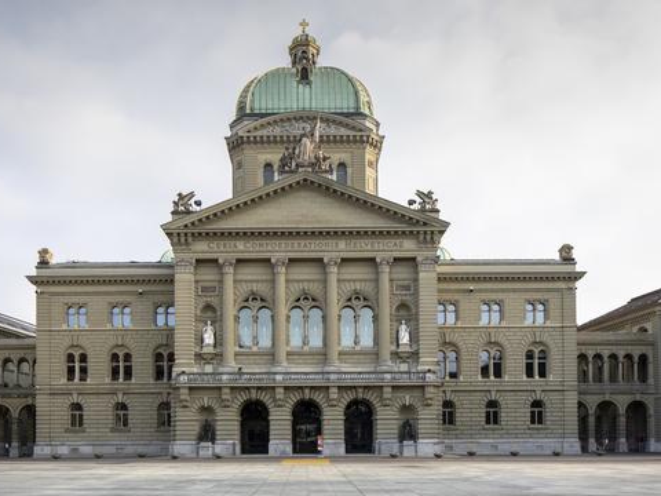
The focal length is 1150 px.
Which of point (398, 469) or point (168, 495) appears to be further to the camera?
point (398, 469)

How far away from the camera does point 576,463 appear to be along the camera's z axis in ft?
243

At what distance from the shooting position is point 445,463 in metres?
76.4

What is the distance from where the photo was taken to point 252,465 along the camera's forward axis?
74181 mm

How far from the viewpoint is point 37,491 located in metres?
46.3

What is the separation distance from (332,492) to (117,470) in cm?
2431

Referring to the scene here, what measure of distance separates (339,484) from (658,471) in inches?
776

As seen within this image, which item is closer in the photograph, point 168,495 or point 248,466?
point 168,495

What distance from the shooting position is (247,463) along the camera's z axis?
3019 inches

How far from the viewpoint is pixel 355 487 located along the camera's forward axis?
49272 mm

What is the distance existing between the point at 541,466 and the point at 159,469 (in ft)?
75.6

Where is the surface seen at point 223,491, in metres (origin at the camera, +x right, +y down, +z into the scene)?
(-4.31, 9.82, 46.53)

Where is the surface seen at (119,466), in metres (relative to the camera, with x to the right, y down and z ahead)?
(-13.40, 13.84, 72.92)

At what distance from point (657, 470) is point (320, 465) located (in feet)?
71.0

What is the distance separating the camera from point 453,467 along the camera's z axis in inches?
2721

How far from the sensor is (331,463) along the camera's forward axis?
76259mm

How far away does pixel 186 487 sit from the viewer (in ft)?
162

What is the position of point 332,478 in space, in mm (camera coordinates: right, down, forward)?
(99, 11213, 56070)

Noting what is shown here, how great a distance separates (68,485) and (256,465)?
81.5 ft

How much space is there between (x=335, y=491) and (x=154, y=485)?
8.96 meters
